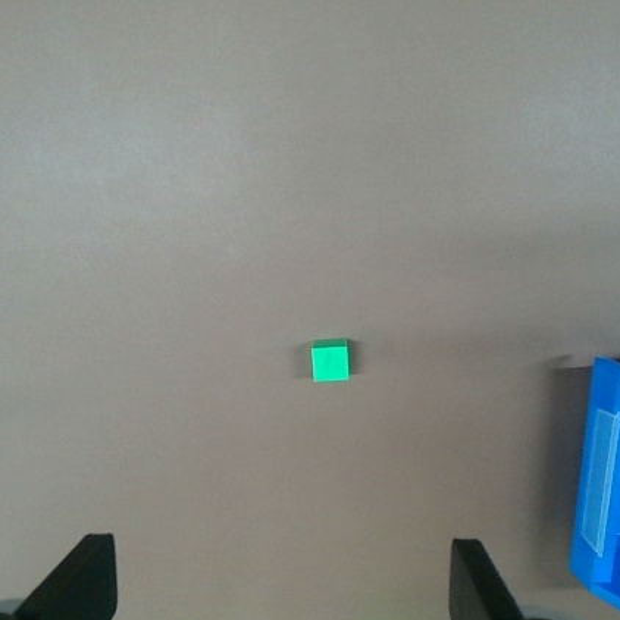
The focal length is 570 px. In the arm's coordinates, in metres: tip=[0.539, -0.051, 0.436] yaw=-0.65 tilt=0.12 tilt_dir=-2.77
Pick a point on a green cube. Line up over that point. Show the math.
Green cube: at (328, 353)
Spot straight below the gripper: (336, 344)
Error right in the image ≈ -0.008 m
Error up in the image ≈ -0.007 m
Image right, in the arm's axes = (cos(yaw), sin(yaw)) = (cos(-0.65), sin(-0.65)) = (0.796, -0.605)
Image up, in the arm's axes = (-sin(yaw), cos(yaw)) = (0.605, 0.796)
Move = error right × image right + error up × image up = -0.008 × (0.796, -0.605) + (-0.007) × (0.605, 0.796) = (-0.011, -0.001) m
Goal = tip + move = (0.539, -0.051) + (-0.011, -0.001) = (0.528, -0.052) m
Distance to move = √((-0.011)² + (-0.001)²) = 0.011 m
Lined up before moving (within 0.02 m)? 0.011 < 0.02, so yes
